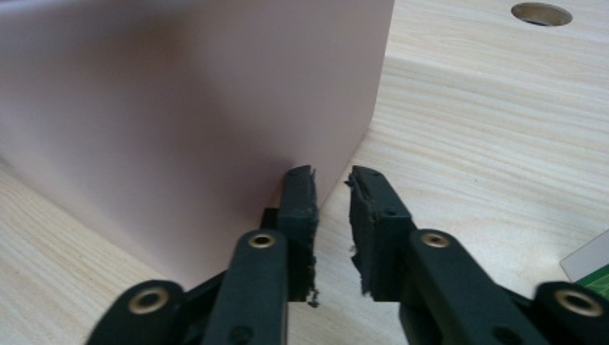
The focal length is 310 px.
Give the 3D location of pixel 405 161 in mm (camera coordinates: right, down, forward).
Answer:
(59, -6, 182)

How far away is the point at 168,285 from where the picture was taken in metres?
0.061

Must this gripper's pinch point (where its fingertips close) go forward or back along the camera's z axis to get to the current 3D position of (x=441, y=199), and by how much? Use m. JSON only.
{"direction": "forward", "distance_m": 0.053}

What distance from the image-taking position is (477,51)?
0.832 feet

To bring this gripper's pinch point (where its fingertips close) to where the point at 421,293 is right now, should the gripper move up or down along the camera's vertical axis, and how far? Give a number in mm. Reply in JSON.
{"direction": "down", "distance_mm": 19}

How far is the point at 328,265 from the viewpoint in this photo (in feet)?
0.476

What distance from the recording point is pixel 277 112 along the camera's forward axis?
83 millimetres

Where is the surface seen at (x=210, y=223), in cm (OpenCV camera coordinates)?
(-2.4, 1.3, 8.0)

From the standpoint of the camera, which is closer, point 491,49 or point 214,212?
point 214,212

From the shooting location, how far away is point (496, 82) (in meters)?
0.226

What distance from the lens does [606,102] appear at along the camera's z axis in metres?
0.207

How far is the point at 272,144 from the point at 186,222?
3.0cm

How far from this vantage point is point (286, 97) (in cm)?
8.3

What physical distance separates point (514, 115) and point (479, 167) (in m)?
0.057

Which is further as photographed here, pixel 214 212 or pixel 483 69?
pixel 483 69

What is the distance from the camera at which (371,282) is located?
0.269ft

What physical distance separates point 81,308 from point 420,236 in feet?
0.483

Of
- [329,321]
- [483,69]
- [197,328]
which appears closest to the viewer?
[197,328]

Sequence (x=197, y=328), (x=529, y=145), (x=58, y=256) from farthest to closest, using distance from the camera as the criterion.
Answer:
1. (x=529, y=145)
2. (x=58, y=256)
3. (x=197, y=328)

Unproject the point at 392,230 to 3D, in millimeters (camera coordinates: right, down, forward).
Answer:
(22, 14, 77)

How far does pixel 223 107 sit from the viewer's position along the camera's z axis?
0.066 meters

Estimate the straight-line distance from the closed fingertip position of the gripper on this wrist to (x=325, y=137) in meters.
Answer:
0.025

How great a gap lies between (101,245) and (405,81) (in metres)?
0.219

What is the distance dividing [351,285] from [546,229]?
0.101m

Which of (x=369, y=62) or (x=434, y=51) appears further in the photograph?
(x=434, y=51)

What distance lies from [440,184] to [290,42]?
5.04 inches

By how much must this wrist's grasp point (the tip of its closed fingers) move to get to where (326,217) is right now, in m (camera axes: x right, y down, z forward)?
(0.003, 0.017, 0.048)
